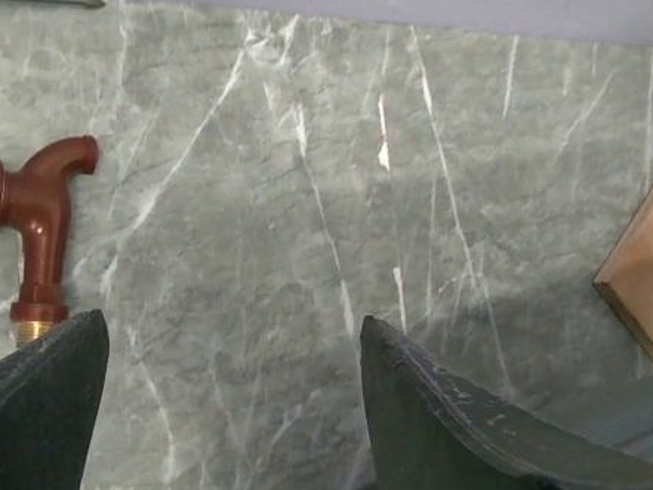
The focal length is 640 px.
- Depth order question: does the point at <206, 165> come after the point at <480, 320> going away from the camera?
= no
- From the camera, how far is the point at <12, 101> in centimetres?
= 31.1
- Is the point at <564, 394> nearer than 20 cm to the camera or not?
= no
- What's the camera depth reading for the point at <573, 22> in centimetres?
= 48.3
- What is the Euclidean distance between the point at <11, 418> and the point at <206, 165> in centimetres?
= 28.0
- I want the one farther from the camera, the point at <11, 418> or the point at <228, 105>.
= point at <228, 105>
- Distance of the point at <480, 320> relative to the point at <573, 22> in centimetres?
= 22.8
